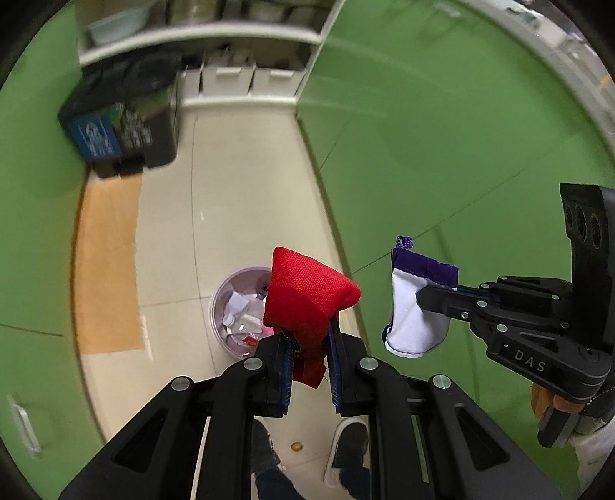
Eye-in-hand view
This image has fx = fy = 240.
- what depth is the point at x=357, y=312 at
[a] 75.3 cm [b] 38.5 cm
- [a]
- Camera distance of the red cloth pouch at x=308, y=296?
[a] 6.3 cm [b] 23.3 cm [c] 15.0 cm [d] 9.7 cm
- [d]
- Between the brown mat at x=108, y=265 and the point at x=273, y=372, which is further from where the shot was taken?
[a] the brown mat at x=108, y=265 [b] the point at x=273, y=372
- [a]
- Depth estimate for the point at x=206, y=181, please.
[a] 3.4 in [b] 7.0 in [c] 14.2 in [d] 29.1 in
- [d]
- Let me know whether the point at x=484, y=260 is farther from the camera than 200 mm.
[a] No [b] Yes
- [b]
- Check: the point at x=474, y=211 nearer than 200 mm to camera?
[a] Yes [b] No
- [b]
